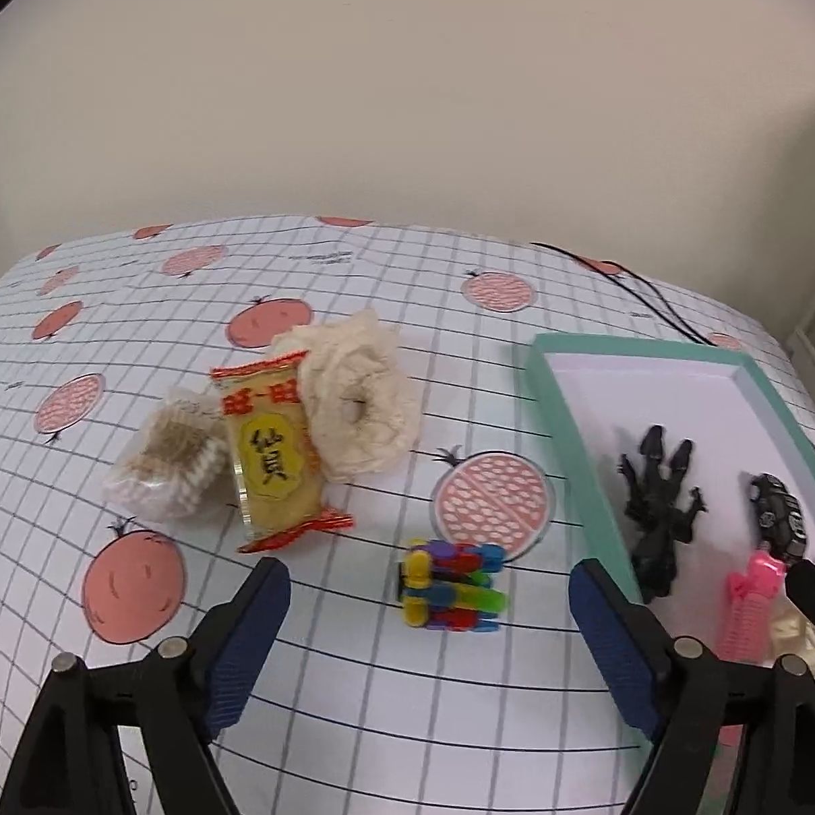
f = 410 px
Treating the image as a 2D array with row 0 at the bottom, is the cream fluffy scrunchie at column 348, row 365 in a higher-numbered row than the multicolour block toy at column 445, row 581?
yes
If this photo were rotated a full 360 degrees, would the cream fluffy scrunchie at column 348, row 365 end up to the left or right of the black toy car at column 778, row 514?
left
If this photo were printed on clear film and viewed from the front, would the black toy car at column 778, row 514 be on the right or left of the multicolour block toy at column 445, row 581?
right
